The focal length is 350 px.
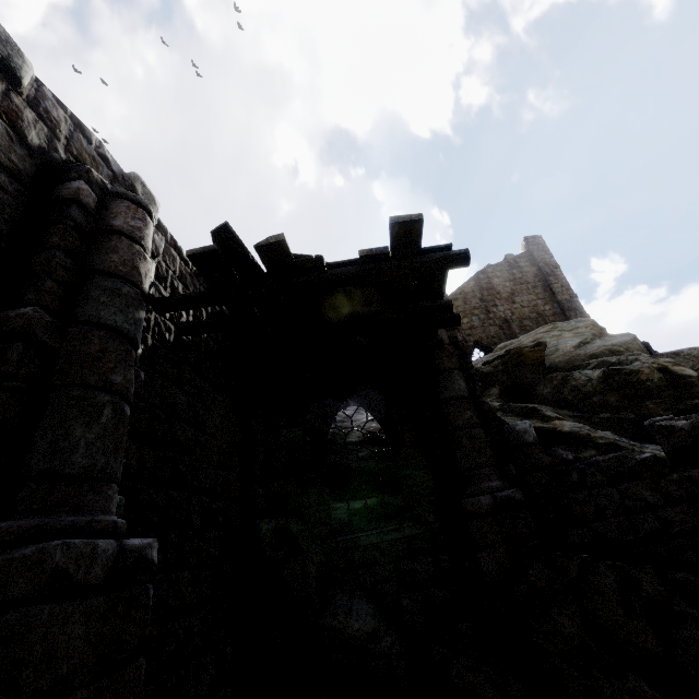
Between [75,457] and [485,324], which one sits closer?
[75,457]

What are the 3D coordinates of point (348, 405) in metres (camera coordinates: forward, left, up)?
(14.67, 0.02, -2.36)

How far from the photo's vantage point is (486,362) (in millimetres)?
15602

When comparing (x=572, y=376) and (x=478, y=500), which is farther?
(x=572, y=376)

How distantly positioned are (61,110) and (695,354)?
1939 cm

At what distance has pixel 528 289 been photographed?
24.5m

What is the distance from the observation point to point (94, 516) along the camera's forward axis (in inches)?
101

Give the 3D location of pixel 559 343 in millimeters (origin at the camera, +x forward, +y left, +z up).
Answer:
(16203, -9747, 278)

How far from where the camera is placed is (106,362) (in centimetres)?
311

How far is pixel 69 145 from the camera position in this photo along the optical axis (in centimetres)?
402

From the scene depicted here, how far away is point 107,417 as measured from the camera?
2939 millimetres

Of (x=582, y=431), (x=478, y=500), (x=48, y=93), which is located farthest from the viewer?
(x=582, y=431)

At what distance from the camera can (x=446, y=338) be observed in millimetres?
7660

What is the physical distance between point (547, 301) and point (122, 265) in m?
25.9

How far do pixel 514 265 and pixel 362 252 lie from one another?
979 inches

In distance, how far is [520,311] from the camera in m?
23.7

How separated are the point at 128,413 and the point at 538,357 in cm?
1419

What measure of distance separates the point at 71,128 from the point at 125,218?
4.43 ft

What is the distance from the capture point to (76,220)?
11.5ft

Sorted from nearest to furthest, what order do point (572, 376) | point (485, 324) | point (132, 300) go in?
1. point (132, 300)
2. point (572, 376)
3. point (485, 324)

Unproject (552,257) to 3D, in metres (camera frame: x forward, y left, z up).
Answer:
(25.39, -14.72, 6.70)

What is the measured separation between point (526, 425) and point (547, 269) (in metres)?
22.0

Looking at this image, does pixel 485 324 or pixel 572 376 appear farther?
pixel 485 324
